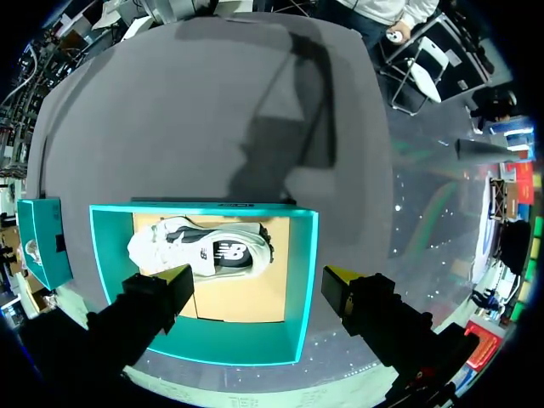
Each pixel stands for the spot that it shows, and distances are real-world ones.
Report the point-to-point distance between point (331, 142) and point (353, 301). Straight line: 0.362 meters.
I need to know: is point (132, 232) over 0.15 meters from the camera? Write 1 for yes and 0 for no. 1
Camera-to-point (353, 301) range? The depth is 0.072 meters.
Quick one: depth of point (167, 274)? Roughly 0.079 meters.
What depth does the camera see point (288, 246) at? Approximately 0.364 meters.
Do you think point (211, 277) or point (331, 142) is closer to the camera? Point (211, 277) sits closer.
